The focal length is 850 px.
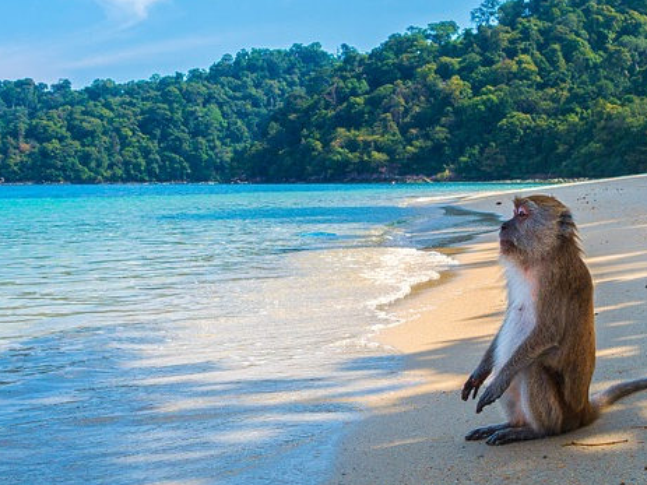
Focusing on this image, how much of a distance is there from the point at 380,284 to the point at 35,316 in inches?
166

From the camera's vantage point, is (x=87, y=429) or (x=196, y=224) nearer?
(x=87, y=429)

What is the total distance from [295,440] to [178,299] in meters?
6.32

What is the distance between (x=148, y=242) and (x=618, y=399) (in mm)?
18120

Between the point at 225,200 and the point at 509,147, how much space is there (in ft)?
106

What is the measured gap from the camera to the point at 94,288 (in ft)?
39.4

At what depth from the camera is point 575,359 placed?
3.71m

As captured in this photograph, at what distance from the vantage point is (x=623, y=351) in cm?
529

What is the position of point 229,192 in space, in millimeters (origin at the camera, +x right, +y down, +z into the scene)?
(-8757, -4714, 79951)

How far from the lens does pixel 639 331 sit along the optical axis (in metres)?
5.68

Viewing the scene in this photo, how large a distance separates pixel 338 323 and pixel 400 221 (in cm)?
1914

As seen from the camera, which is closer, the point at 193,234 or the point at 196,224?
the point at 193,234

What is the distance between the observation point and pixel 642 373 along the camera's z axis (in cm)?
465

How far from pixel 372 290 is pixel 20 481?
6732 mm

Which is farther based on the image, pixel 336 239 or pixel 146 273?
pixel 336 239

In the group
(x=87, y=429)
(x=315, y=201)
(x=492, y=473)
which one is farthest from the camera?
(x=315, y=201)

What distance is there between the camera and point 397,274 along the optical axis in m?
12.1

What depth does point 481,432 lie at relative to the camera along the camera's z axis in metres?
3.89

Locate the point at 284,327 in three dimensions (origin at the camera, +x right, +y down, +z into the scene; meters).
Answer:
(-0.37, 0.80, 8.09)

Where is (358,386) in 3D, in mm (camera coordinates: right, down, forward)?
(228, 936, 5570)

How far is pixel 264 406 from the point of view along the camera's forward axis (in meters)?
5.22

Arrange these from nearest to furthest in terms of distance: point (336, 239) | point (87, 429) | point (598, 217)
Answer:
point (87, 429)
point (598, 217)
point (336, 239)

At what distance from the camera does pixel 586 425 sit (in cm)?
386
